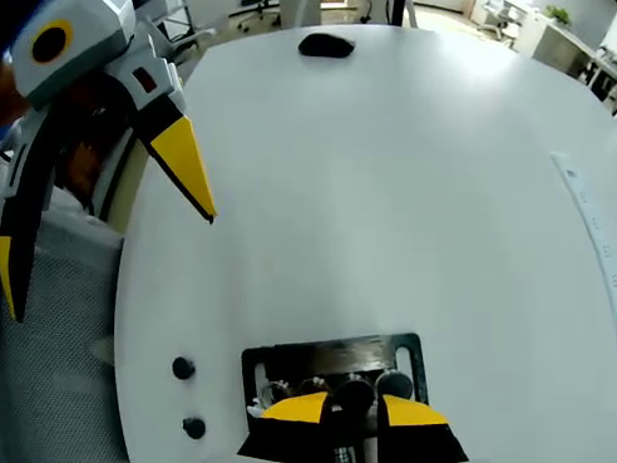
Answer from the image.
Query: Guess how far the dark vise located at <327, 358> is from the lens. [m]
Result: 0.143
Query: What is the direct line distance between the surface at <246, 109> and the dark rubber stopper located at <349, 393>, in m?
Result: 0.348
Query: the camera and the surface at <341, 183> less than 0.13m apart? (yes/no)
Result: No.
Query: How far does the dark rubber stopper located at <349, 393> lie from the point of view of this shot, in m?
Result: 0.114
Query: how far apart the surface at <341, 183> and the dark vise located at <327, 358>
[m]
Result: 0.165
Query: In this picture, how far from the camera is the surface at <246, 109>, in m?
Result: 0.333
